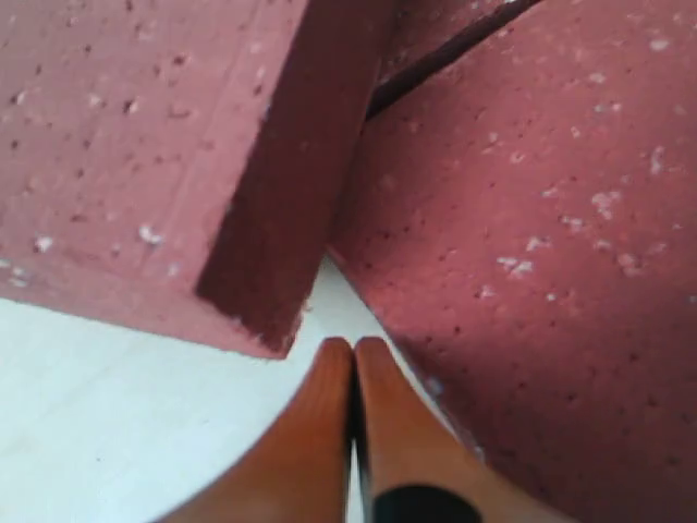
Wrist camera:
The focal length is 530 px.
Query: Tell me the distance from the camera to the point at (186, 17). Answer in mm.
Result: 105 mm.
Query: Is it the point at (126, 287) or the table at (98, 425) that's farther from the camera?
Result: The table at (98, 425).
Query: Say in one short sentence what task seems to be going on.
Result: The gripper seems to be close to some speckled red blocks, perhaps to pick up or move one.
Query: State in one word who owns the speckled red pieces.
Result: Unknown
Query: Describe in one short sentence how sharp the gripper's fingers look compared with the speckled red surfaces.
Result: The fingers look blurrier than the red surfaces, especially toward the bottom of the photo.
